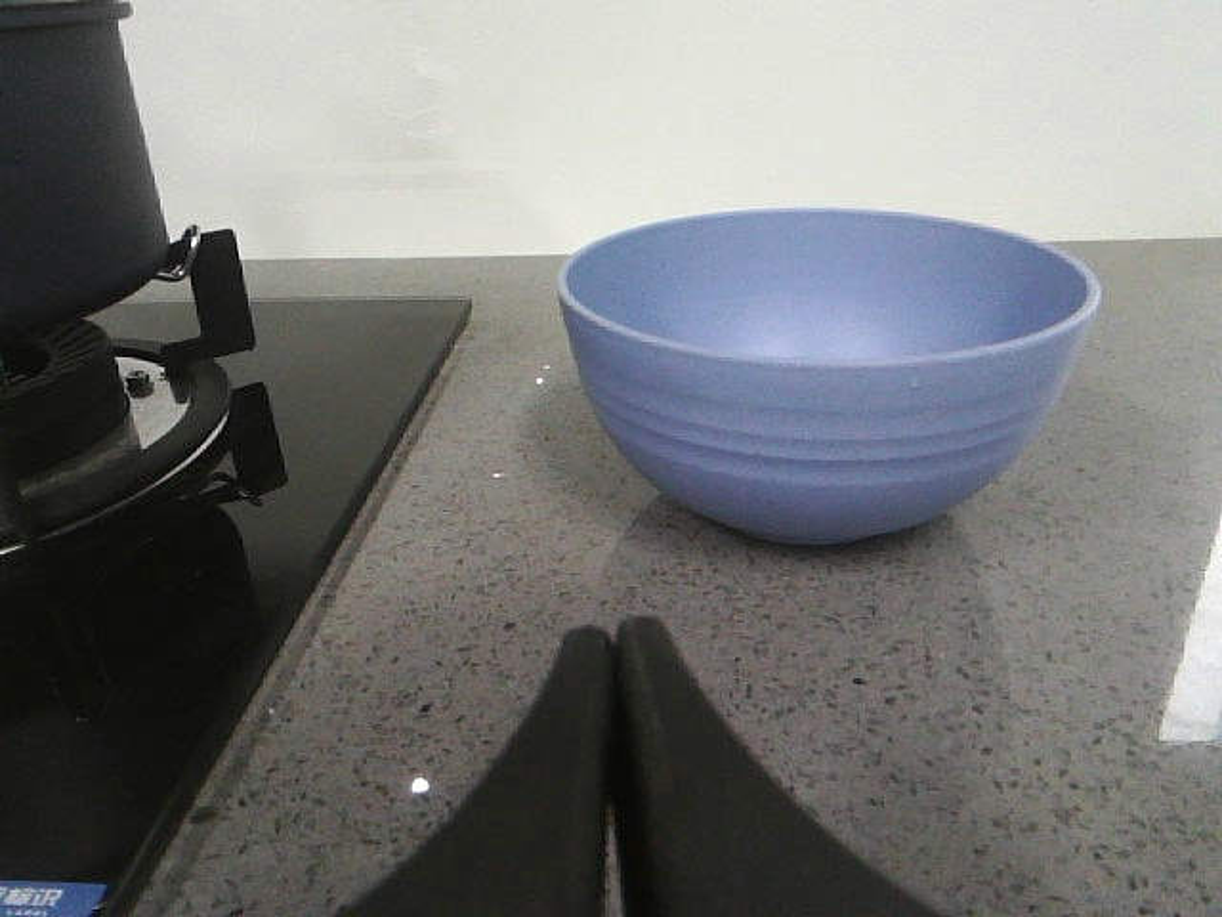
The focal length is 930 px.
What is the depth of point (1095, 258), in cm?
53.5
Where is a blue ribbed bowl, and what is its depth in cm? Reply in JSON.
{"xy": [833, 365], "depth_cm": 20.5}
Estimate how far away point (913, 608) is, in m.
0.247
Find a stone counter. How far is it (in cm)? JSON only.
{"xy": [917, 667], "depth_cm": 22.6}
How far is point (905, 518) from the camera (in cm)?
24.2
